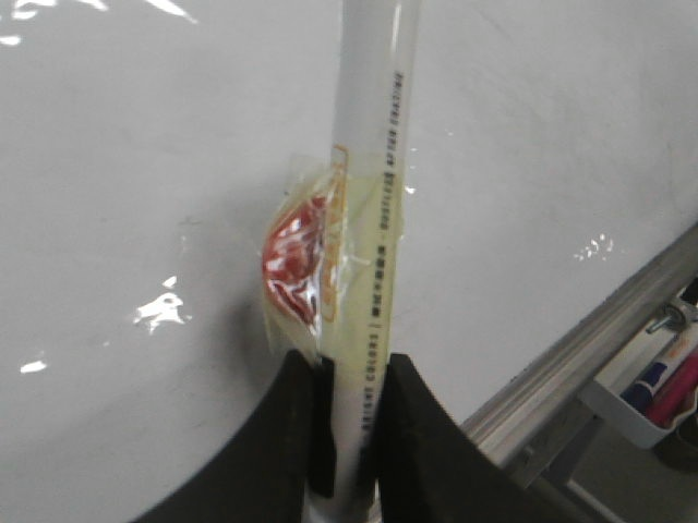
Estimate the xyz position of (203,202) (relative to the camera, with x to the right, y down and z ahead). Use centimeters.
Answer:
(-3.9, -1.0, 14.4)

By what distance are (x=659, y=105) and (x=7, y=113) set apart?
0.294 meters

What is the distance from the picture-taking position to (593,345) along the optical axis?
0.726 ft

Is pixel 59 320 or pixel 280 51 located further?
pixel 280 51

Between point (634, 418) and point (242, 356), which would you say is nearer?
point (242, 356)

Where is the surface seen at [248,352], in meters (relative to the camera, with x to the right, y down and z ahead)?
(-0.028, 0.031, 0.146)

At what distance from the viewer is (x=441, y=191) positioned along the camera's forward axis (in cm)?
19.3

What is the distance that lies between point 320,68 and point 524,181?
99 millimetres

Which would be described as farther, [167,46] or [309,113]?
[309,113]

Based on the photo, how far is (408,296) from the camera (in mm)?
179

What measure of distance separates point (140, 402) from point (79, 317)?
2.5 cm

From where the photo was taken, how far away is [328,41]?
172mm

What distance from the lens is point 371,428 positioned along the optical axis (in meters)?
0.106

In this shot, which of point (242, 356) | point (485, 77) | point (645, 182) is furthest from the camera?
point (645, 182)

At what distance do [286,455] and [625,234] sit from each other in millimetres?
229

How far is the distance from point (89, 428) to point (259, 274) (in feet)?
0.179

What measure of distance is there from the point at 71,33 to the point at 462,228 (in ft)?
0.442

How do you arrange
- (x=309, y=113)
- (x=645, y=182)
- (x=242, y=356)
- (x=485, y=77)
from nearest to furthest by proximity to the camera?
1. (x=242, y=356)
2. (x=309, y=113)
3. (x=485, y=77)
4. (x=645, y=182)

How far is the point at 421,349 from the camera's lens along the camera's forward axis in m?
0.180

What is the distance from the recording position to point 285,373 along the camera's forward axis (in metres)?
0.100

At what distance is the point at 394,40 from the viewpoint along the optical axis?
100 mm

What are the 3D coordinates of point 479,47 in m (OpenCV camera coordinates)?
(0.051, -0.075, 0.212)

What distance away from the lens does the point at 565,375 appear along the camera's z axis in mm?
208
